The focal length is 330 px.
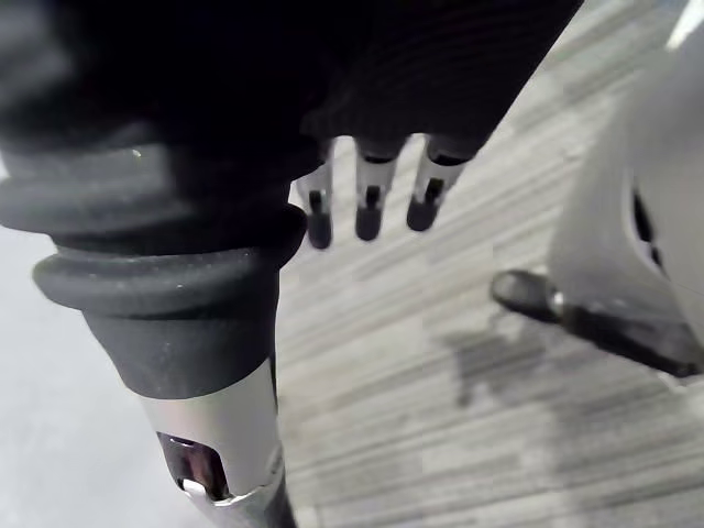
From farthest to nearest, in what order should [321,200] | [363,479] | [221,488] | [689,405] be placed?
[363,479] → [689,405] → [321,200] → [221,488]

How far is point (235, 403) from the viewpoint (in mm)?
66

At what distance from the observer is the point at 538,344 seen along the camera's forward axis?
1.631 feet

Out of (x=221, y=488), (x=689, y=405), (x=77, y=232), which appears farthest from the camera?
(x=689, y=405)

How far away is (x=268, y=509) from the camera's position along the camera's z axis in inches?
3.16

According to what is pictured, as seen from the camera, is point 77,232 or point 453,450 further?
point 453,450

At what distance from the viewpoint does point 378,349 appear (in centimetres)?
60.7

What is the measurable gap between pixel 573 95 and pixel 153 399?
2.241ft

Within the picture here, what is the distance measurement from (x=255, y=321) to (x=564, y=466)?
0.582m

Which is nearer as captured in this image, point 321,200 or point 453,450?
point 321,200

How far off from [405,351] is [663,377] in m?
0.348

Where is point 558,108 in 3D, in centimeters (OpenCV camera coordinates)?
(34.5, -26.7, 52.9)

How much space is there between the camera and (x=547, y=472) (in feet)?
1.548

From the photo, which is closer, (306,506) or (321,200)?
(321,200)

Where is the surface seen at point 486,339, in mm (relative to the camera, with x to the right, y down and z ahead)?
(230, 101, 529)

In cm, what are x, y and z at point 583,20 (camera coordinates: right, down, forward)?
(39.0, -41.3, 52.7)

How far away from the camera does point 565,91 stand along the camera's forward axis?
52.7 cm

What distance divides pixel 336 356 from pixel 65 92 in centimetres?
63.7

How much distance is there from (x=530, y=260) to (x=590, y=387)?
0.197 metres

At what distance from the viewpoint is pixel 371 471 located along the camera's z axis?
1.914 feet

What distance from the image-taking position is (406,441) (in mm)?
563

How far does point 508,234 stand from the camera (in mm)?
536
